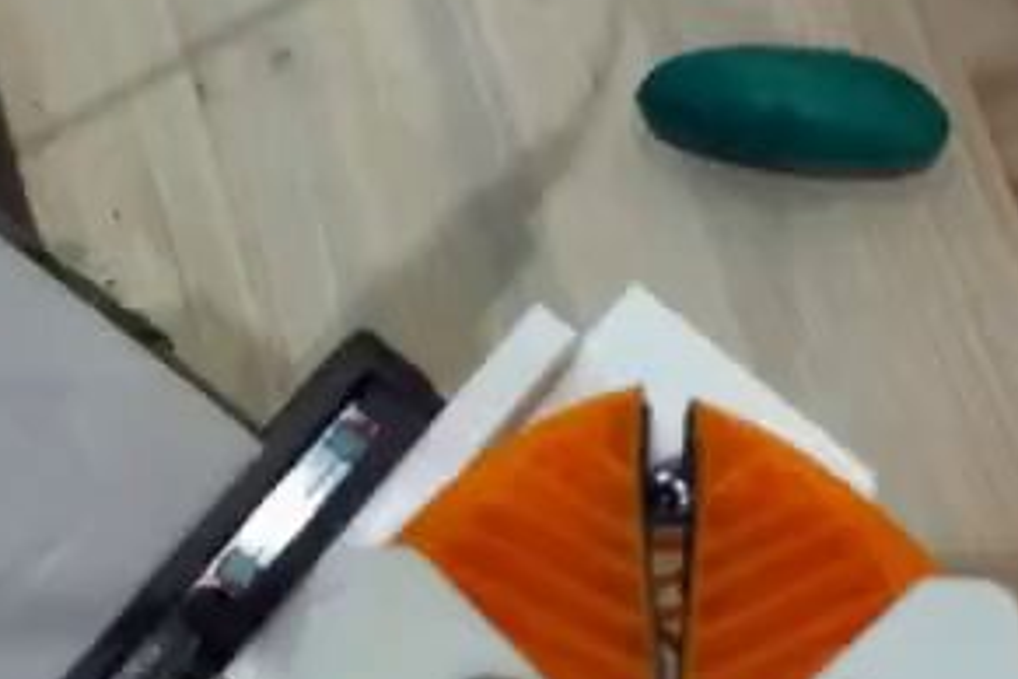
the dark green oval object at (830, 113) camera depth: 37 cm
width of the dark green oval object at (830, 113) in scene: 3 cm
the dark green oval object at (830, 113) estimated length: 9 cm
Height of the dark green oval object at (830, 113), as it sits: 3 cm
